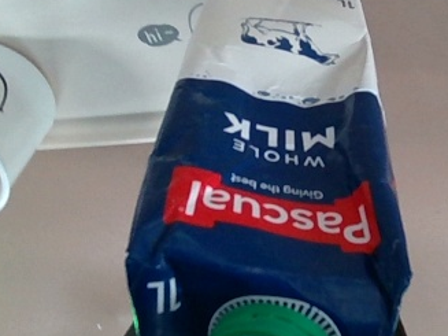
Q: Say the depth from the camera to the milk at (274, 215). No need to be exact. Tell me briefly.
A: Somewhere near 13 cm.
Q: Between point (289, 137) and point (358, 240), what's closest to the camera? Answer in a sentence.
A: Point (358, 240) is closer to the camera.
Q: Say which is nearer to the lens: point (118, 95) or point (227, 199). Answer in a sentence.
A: Point (227, 199) is closest.
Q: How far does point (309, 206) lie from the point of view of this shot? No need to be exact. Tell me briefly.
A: 13 cm or so.
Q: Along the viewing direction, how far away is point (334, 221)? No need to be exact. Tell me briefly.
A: Approximately 12 cm.
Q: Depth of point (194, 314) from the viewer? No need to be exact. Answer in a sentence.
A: It's about 12 cm away.
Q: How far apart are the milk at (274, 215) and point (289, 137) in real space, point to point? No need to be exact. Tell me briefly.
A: Roughly 3 cm in a straight line.
